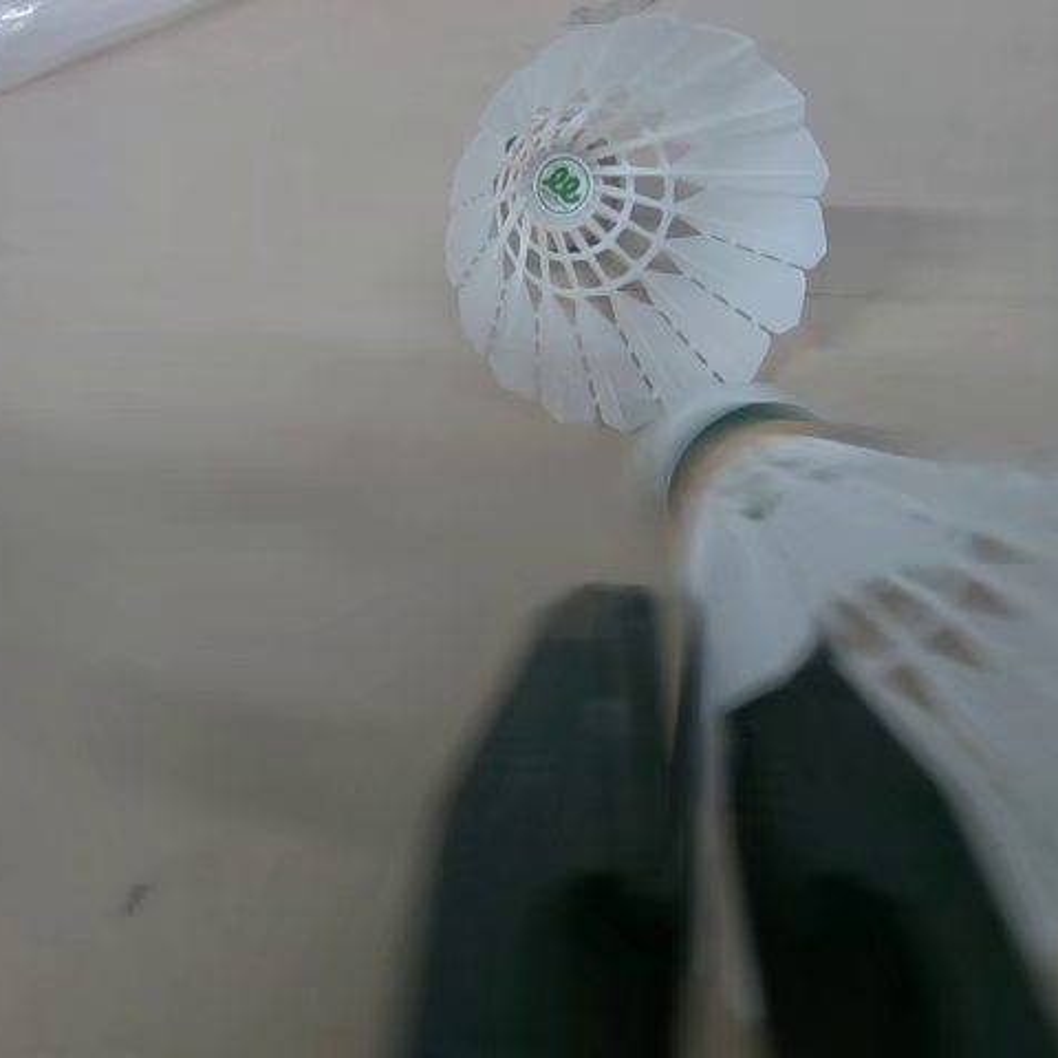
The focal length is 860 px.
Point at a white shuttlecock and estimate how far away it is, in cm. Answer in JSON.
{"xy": [635, 230], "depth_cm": 15.7}
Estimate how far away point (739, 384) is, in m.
0.156
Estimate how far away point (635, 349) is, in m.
0.158
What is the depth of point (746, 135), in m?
0.155
